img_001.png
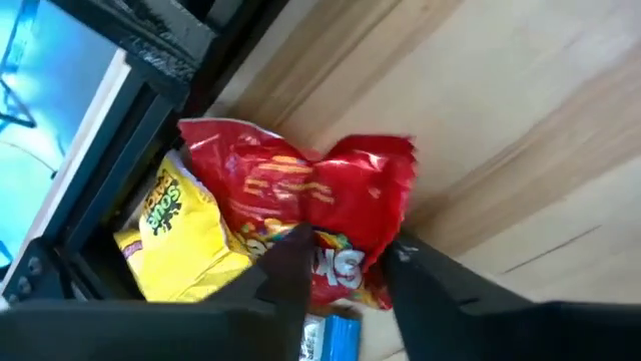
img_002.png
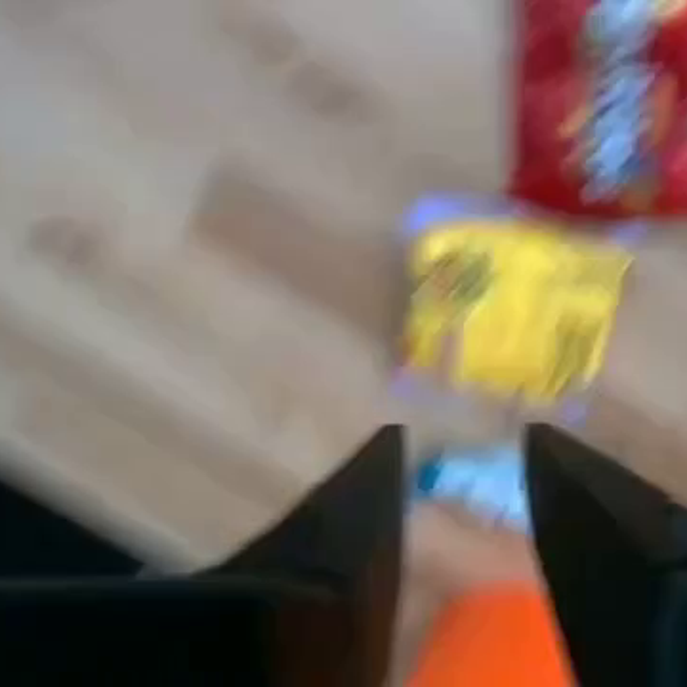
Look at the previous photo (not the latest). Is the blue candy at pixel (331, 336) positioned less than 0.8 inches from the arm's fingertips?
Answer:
Nope.
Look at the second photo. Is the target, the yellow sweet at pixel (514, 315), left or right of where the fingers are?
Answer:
Right.
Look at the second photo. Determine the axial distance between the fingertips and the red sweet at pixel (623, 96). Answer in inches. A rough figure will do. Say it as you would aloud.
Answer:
Four inches.
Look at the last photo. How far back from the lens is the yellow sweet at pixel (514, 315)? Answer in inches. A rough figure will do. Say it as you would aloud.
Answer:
Nine inches.
